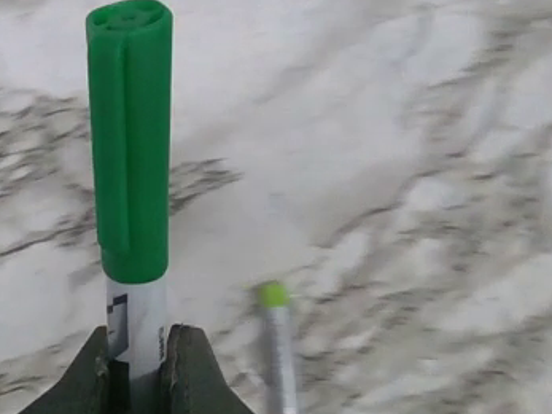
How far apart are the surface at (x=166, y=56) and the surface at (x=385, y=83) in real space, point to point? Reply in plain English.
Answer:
Somewhere around 20.0 centimeters.
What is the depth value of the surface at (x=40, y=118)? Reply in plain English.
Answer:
Roughly 23.4 centimeters.
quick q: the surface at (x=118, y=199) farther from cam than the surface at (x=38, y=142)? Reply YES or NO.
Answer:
NO
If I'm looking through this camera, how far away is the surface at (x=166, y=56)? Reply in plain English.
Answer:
Close to 9.8 centimeters.
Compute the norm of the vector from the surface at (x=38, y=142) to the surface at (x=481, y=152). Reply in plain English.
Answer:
I get 18.2 centimeters.
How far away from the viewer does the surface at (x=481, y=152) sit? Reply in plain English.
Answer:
Approximately 30.5 centimeters.
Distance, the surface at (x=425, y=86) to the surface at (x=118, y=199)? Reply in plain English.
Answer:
21.4 centimeters or so.
